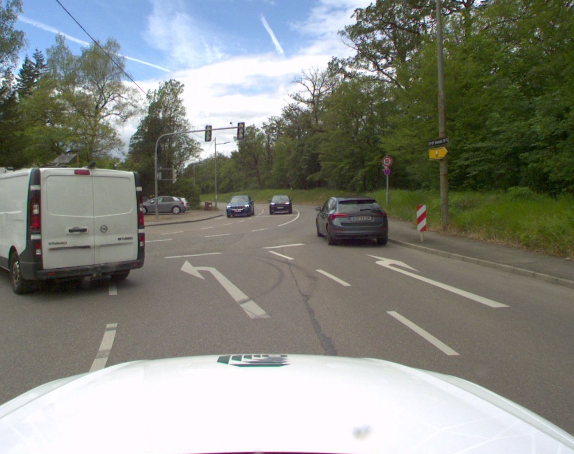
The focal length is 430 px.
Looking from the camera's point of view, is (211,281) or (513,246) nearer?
(211,281)

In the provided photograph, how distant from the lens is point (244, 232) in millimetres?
17354

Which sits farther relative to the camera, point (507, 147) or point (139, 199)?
point (507, 147)

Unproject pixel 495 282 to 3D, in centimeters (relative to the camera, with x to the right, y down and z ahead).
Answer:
(340, 88, 762)

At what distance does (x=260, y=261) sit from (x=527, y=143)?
13.9m

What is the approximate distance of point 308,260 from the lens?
32.4 feet

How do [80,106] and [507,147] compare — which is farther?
[80,106]

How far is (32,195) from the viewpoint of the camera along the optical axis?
5691mm

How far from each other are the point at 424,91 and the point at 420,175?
1550 centimetres

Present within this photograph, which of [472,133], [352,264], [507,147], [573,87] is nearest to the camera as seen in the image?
[352,264]

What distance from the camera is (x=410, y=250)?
12.0m

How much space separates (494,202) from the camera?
1414 centimetres

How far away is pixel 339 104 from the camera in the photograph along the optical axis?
4415 centimetres

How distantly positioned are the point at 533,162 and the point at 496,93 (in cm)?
527

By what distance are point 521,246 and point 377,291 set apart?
6012 millimetres

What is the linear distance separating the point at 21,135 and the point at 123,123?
856 inches

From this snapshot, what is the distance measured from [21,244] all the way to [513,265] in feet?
28.3

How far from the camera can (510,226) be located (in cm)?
1161

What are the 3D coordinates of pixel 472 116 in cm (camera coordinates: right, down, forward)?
(859, -520, 2082)

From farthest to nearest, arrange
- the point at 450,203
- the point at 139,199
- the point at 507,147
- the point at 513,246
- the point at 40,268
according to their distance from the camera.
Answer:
the point at 507,147, the point at 450,203, the point at 513,246, the point at 139,199, the point at 40,268

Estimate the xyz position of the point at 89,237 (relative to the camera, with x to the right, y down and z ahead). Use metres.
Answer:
(-2.96, 0.15, 6.17)

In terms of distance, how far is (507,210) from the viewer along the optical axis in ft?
40.0

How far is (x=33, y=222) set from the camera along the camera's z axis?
5732 mm
